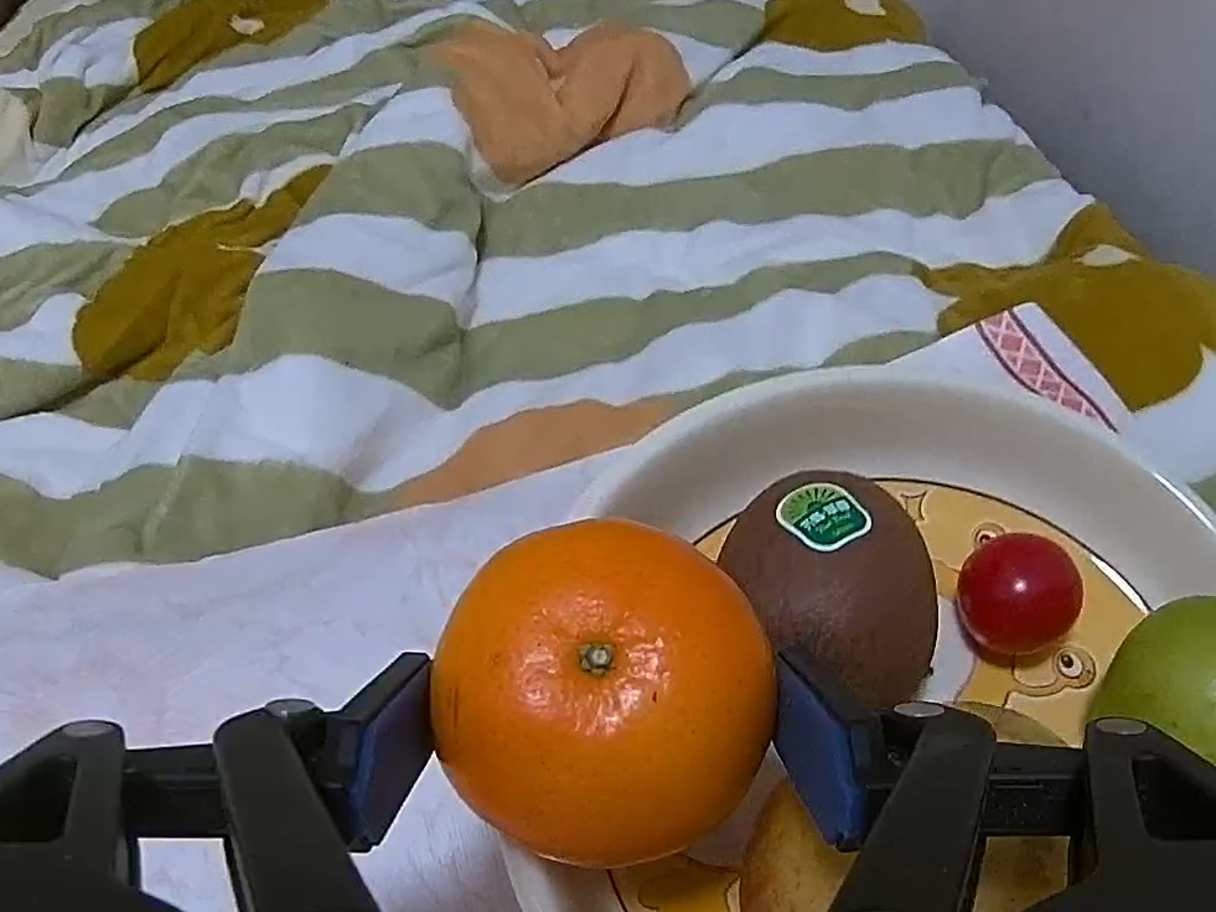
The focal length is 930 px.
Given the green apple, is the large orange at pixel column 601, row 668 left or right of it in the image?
left
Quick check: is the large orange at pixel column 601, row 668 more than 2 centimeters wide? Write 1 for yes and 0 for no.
1
